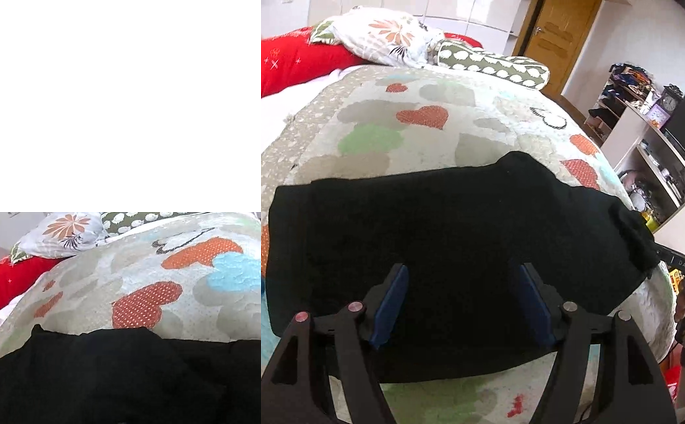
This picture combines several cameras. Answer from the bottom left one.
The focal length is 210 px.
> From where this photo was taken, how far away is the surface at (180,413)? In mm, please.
113 mm
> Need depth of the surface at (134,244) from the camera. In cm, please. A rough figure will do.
50 cm
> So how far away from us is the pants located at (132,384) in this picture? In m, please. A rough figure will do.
0.14 m
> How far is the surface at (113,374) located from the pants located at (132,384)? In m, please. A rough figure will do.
0.02 m
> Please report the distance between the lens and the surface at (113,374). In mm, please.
156 mm
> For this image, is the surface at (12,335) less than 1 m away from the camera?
Yes
